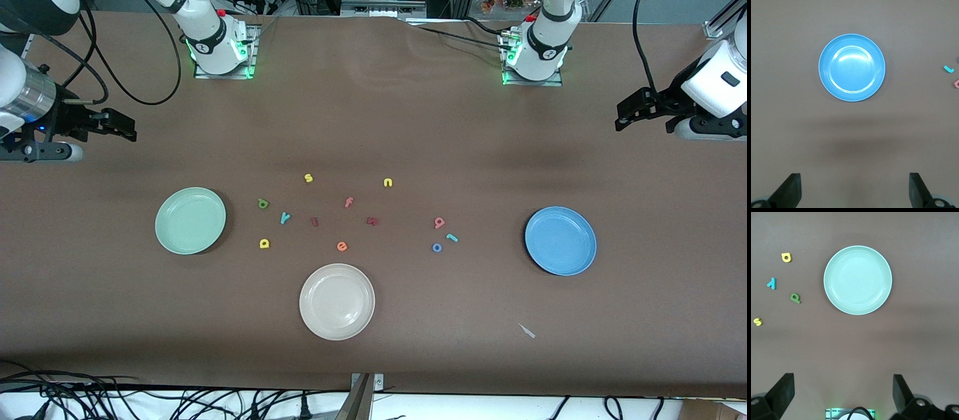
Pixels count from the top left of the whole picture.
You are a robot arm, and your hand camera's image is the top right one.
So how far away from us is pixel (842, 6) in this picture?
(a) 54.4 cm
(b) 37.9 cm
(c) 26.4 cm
(a)
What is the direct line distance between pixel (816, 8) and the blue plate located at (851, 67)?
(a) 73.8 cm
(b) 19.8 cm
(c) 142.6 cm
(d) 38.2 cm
(b)
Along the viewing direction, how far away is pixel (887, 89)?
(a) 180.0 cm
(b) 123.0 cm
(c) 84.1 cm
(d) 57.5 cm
(d)
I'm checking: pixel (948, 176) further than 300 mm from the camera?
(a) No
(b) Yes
(b)
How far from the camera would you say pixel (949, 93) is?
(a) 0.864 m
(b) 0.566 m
(b)
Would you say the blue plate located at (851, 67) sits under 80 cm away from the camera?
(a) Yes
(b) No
(a)
